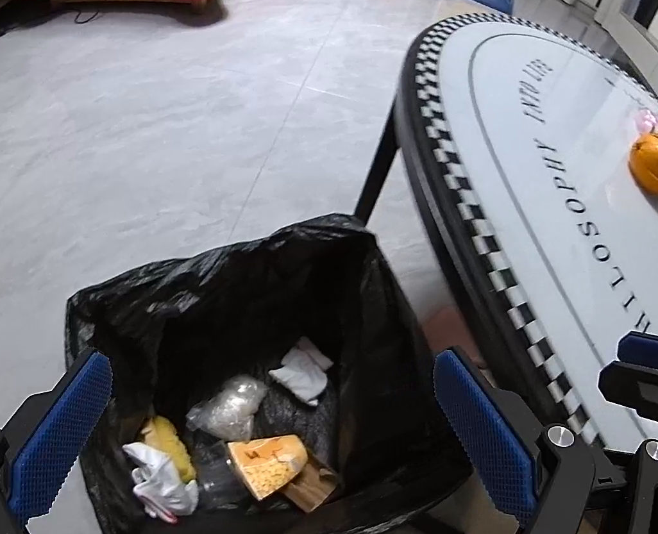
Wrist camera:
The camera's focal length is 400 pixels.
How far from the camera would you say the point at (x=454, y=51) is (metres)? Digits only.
0.363

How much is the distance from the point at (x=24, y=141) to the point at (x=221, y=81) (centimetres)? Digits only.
53.4

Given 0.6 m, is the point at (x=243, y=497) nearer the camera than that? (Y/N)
Y

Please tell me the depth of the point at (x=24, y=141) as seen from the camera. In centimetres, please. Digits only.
71.1

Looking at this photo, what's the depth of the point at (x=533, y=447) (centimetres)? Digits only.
7.0

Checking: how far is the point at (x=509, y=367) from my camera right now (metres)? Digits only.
0.198

